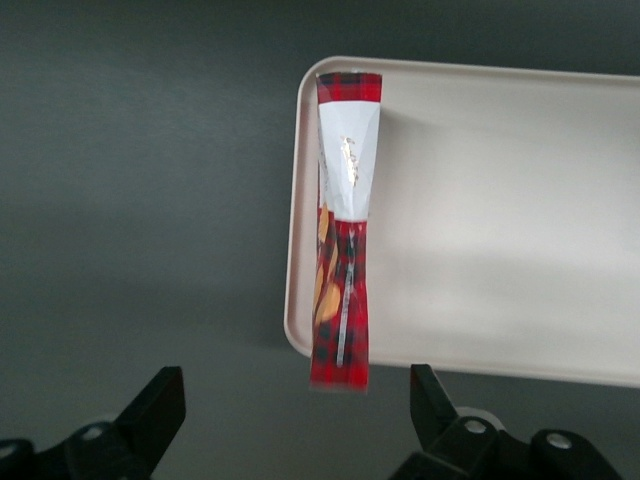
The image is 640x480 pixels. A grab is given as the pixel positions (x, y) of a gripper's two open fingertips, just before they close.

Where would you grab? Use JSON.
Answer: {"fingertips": [[304, 233], [379, 235]]}

